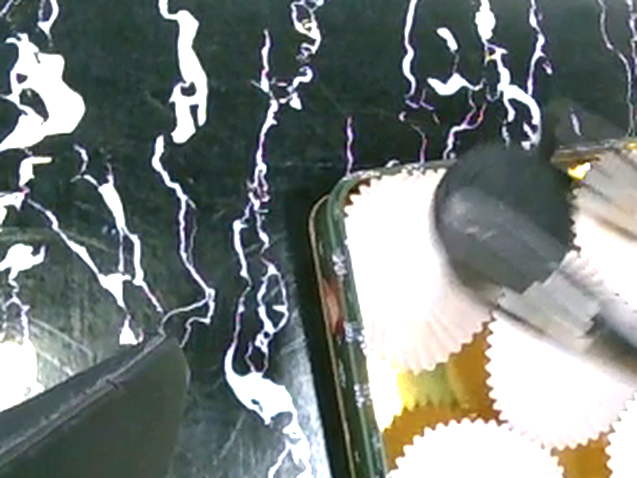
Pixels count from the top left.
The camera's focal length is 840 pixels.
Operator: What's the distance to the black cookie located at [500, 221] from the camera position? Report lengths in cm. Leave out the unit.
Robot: 26.9
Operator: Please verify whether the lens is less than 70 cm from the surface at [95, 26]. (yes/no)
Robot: Yes.
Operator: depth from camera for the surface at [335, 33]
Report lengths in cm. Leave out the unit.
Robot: 35.2
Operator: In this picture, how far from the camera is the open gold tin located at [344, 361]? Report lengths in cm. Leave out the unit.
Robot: 30.9
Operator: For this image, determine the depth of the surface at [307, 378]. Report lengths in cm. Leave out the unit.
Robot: 33.6
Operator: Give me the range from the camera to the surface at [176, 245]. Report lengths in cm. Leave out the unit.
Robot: 33.3
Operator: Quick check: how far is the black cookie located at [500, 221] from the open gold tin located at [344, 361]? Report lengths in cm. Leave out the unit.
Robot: 8.2
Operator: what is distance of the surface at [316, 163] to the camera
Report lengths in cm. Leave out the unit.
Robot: 34.5
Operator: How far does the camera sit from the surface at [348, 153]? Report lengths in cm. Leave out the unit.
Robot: 34.8
